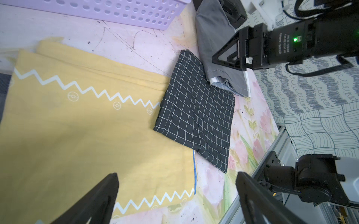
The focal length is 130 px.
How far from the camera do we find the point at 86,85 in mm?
162

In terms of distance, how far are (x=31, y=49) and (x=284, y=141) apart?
2.421ft

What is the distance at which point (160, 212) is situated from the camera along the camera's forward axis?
192 millimetres

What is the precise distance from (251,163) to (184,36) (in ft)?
1.23

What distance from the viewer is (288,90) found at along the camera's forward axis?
20.25 inches

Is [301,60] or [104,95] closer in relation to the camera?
[104,95]

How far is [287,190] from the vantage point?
0.31 meters

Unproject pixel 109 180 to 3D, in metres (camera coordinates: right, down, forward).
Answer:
(-0.046, 0.045, 0.085)

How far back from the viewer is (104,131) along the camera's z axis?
0.17m

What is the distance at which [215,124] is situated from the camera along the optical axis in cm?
29.8

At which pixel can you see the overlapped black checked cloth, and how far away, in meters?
[196, 116], 0.261 meters

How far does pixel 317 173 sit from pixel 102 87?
43.7cm

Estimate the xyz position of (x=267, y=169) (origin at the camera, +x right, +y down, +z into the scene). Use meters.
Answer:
(0.254, 0.158, 0.355)

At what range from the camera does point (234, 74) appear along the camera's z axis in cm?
36.4

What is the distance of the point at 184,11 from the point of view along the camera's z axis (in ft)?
1.22

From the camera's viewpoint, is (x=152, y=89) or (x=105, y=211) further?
(x=152, y=89)

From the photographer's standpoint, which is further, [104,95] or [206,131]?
[206,131]

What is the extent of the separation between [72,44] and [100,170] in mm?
177
